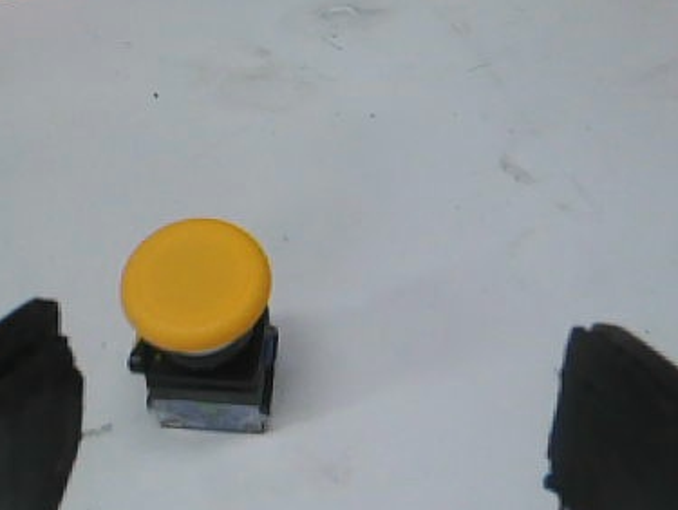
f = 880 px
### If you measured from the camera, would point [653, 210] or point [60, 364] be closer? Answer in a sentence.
In this photo, of point [653, 210] and point [60, 364], the one closer to the camera is point [60, 364].

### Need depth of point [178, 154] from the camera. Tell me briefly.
Point [178, 154] has a depth from the camera of 13.2 inches.

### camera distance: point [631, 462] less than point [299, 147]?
Yes

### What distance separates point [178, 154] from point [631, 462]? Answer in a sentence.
Point [631, 462] lies at a distance from point [178, 154] of about 10.3 inches.

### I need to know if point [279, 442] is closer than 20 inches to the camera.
Yes

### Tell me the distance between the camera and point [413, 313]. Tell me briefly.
Point [413, 313] has a depth from the camera of 12.0 inches.

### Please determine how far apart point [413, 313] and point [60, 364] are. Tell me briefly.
The distance separating point [413, 313] and point [60, 364] is roughly 8.0 inches.

